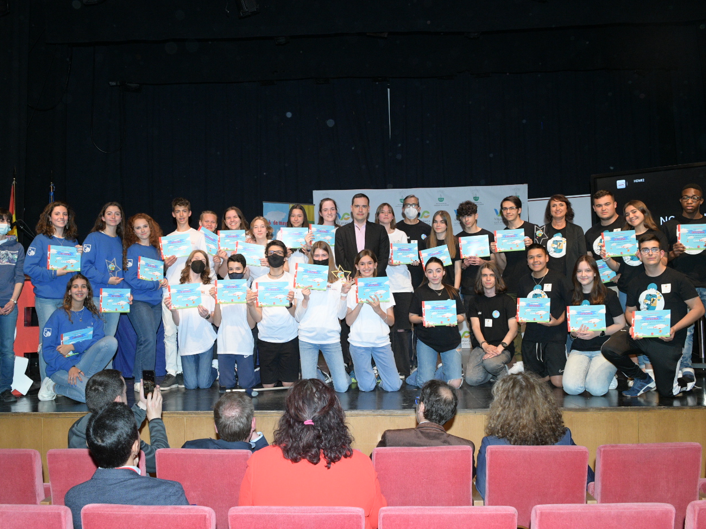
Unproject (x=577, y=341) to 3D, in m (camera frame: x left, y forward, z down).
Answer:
(-1.84, 5.21, 0.63)

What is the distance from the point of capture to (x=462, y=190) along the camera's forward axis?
867 cm

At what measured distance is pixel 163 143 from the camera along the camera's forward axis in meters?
8.96

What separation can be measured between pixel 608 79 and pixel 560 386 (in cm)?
560

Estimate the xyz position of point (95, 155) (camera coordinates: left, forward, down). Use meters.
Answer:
(3.64, 8.50, -1.55)

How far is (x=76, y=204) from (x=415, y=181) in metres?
4.80

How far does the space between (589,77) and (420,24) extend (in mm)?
3635

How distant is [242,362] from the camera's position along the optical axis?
5.36 meters

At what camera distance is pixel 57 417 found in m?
4.47

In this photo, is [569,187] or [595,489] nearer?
[595,489]

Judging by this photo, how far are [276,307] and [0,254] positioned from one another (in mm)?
2364

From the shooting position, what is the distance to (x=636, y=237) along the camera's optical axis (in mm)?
5305

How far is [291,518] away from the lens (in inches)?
76.7

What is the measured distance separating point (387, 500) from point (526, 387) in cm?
88

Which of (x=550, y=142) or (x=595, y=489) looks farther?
(x=550, y=142)

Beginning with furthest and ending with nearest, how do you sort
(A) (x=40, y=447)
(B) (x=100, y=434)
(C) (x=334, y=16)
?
(C) (x=334, y=16)
(A) (x=40, y=447)
(B) (x=100, y=434)

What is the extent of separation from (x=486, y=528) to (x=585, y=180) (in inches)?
311

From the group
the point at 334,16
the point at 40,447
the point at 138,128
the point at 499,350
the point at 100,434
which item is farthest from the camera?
the point at 138,128

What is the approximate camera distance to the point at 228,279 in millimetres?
5227

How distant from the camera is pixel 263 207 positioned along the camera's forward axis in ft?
28.8

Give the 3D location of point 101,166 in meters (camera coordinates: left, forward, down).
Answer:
(3.56, 8.53, -1.39)

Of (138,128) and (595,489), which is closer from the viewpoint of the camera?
(595,489)

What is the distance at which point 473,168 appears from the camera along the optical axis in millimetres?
9062
